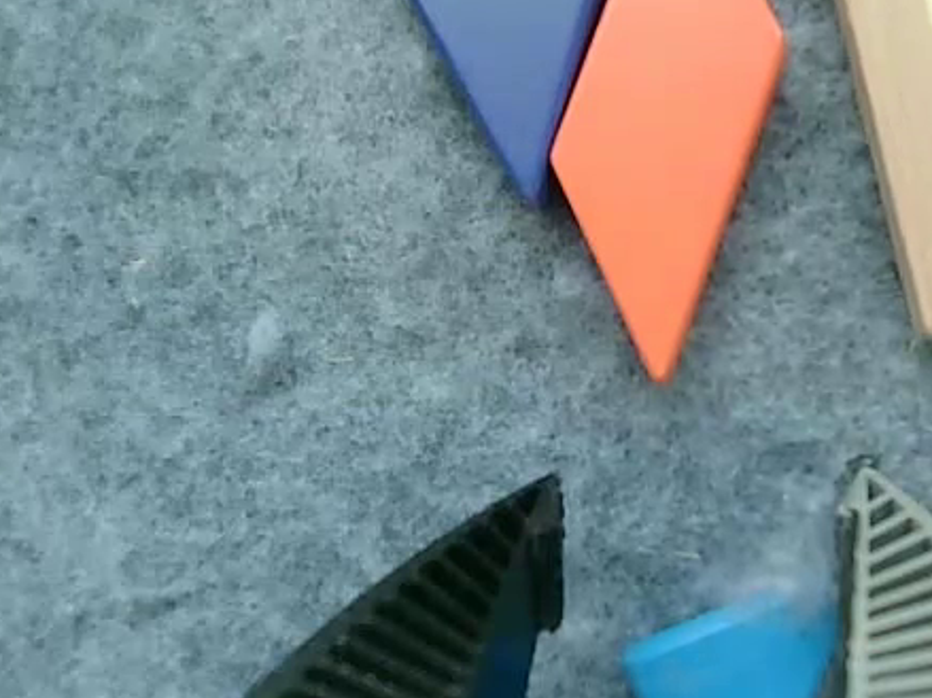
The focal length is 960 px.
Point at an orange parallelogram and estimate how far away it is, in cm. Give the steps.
Position in the image: (678, 77)
Edge pixels: (575, 82), (755, 148)
Apparent size = √((755 − 575)² + (148 − 82)²) = 192 px
True size ≈ 2.5 cm
Distance from the camera = focal length × true size ÷ apparent size = 960 × 2.5 ÷ 192 = 12.5 cm
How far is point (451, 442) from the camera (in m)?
0.136
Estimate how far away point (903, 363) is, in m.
0.126
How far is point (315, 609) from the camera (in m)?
0.137
